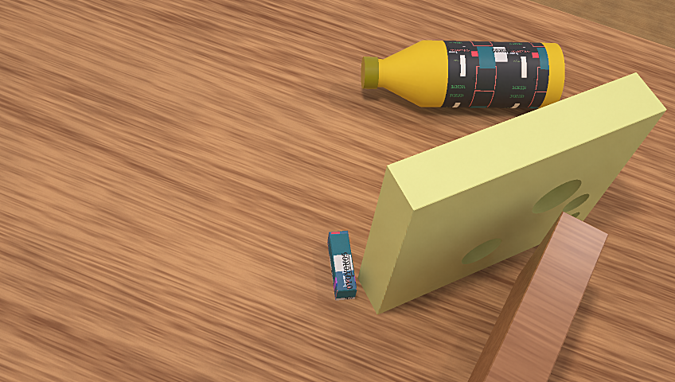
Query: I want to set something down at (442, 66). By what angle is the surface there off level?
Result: 26 degrees
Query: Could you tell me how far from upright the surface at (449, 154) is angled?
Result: 90 degrees
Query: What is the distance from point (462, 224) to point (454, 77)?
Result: 20.1 cm
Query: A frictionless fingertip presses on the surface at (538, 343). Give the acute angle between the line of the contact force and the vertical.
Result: 0 degrees
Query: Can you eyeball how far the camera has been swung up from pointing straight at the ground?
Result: 31 degrees
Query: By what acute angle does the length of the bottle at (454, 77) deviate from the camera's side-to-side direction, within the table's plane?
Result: 3 degrees
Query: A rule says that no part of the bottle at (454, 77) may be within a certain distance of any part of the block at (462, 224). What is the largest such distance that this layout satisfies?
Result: 8.4 cm
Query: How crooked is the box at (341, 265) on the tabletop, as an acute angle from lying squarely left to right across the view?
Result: 83 degrees
